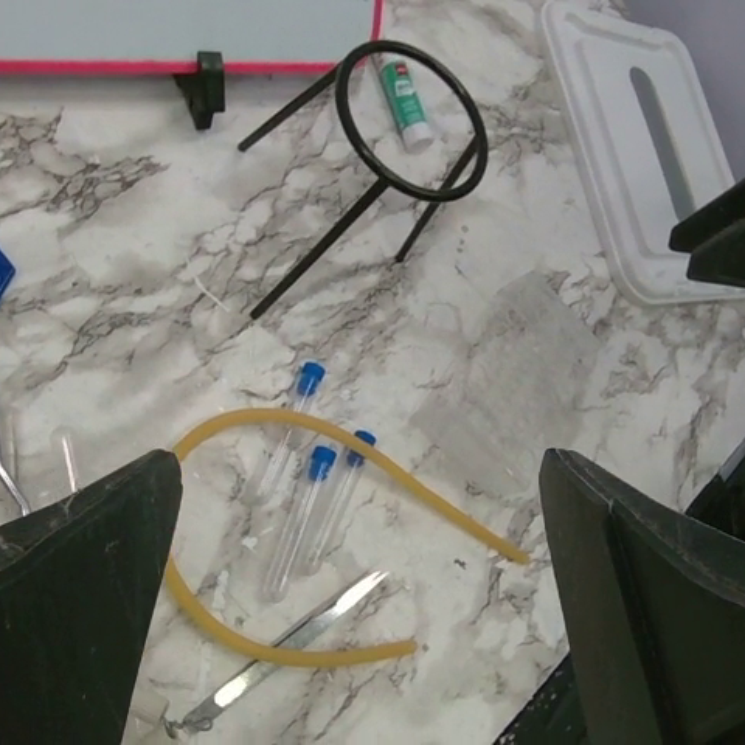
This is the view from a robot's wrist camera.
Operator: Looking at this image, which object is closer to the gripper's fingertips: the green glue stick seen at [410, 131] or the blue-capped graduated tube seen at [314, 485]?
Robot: the blue-capped graduated tube
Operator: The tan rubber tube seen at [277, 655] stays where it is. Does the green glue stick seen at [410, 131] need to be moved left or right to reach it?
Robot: left
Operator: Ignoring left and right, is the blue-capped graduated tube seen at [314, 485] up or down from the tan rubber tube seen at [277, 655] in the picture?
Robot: up
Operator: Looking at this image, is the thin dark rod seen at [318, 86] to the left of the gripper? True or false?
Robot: true
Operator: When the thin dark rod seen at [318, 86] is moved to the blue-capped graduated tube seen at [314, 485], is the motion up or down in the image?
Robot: down
